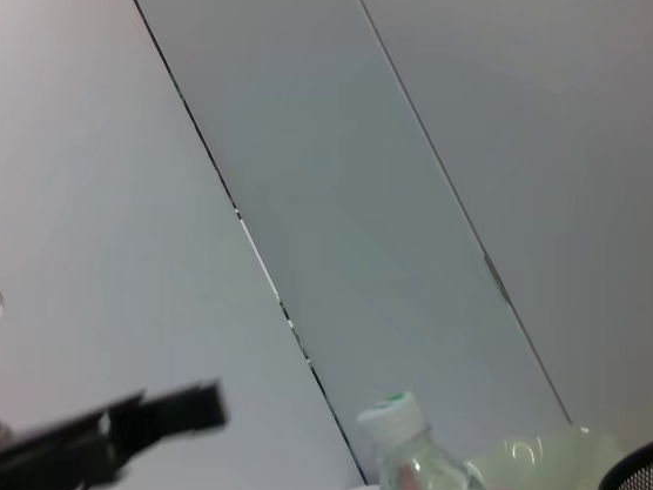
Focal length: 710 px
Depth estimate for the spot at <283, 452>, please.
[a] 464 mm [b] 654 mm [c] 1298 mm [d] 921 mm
d
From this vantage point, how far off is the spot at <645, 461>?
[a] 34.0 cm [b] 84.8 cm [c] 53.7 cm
a
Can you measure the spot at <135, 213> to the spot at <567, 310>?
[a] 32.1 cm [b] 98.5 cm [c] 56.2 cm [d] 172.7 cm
c
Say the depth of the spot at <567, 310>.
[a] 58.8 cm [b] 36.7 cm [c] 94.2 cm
a
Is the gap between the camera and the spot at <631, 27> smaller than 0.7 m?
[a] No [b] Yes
b
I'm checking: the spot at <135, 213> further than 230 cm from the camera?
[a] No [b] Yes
a
